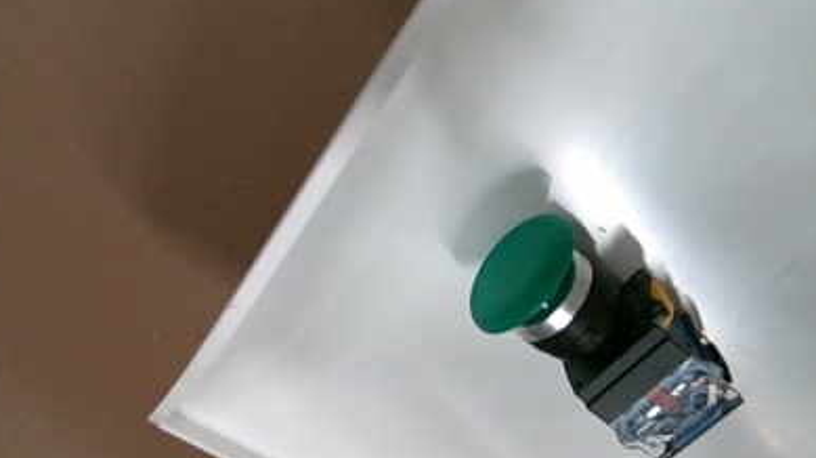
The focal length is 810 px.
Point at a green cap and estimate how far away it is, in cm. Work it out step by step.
Location: (523, 278)
Opposite edges: (477, 324), (572, 229)
Size in pixels = √((572 − 477)² + (324 − 229)²) = 134 px
True size ≈ 3.7 cm
Depth = focal length × true size ÷ size in pixels = 810 × 3.7 ÷ 134 = 22.4 cm
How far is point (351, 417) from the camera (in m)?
0.273
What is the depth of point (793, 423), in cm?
27.3
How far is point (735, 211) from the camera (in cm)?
24.1
